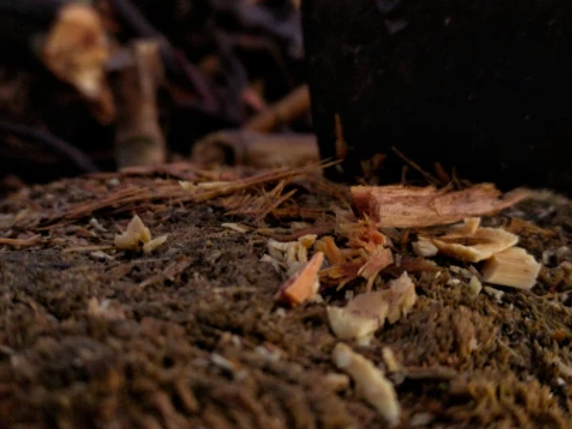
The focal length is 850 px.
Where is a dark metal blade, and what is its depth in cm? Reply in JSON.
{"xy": [465, 41], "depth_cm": 30.3}
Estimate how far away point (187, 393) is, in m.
0.19
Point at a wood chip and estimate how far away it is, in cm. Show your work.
Position in the image: (430, 203)
Edges: (353, 206), (528, 194)
Size in pixels = √((528 − 353)² + (206 − 194)²) = 175 px
Actual size ≈ 5.9 cm
Depth = focal length × actual size ÷ size in pixels = 850 × 5.9 ÷ 175 = 28.7 cm
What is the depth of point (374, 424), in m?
0.20
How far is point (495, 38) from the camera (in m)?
0.30
